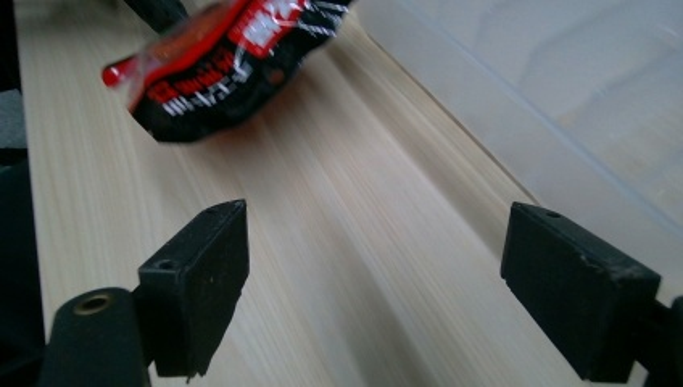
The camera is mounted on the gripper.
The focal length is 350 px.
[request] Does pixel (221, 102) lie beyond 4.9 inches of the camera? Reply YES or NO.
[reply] YES
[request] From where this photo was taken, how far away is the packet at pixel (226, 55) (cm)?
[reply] 16.7 centimetres
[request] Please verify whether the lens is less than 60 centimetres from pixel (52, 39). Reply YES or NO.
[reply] YES
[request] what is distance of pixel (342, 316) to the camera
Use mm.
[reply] 144 millimetres
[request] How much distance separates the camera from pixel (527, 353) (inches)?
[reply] 5.1 inches
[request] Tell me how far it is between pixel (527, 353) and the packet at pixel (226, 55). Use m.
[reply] 0.180 metres
